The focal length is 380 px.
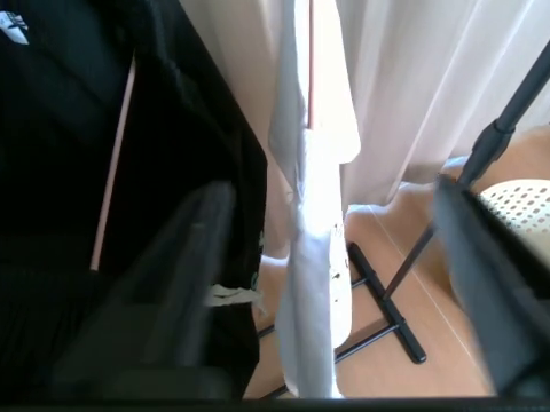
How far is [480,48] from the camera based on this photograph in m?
0.72

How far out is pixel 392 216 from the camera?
1.26 meters

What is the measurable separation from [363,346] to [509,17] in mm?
886

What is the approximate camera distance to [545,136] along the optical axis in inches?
52.31

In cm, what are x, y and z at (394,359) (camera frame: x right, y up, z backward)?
(34.8, -44.6, -103.9)

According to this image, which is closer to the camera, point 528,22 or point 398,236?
point 528,22

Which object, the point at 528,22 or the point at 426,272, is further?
the point at 426,272

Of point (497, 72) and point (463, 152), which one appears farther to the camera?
point (463, 152)

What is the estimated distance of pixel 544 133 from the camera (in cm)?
133.9

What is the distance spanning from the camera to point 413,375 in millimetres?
1011

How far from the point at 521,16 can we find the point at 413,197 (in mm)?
696

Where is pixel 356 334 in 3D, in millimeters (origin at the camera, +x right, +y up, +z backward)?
(246, -384, -1080)

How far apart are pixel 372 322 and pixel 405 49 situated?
2.532 ft

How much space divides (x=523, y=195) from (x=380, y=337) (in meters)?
0.57

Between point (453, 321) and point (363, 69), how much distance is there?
0.81 m

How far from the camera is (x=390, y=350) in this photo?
105.3 centimetres

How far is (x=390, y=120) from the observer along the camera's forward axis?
33.73 inches

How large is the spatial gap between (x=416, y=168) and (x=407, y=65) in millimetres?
513

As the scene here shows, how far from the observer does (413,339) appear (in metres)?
1.04

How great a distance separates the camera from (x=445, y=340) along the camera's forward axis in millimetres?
1047

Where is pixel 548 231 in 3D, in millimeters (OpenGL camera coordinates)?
(805, -76, -1021)
